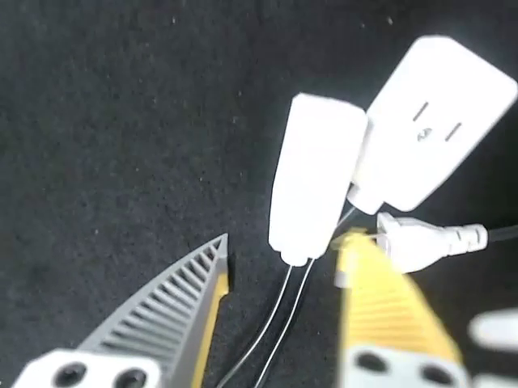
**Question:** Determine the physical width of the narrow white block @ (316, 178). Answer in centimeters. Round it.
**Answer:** approximately 2 centimeters

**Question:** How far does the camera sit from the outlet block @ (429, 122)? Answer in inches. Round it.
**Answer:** approximately 4 inches

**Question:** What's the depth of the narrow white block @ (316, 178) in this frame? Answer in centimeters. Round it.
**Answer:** approximately 11 centimeters

